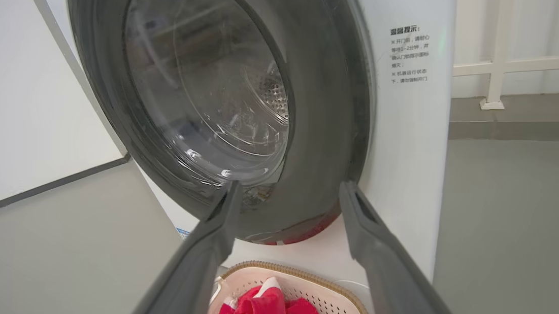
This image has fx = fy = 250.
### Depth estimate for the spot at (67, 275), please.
84.7 cm

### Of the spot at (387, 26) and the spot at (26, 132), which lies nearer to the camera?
the spot at (387, 26)

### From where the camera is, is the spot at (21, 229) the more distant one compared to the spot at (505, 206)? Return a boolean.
true

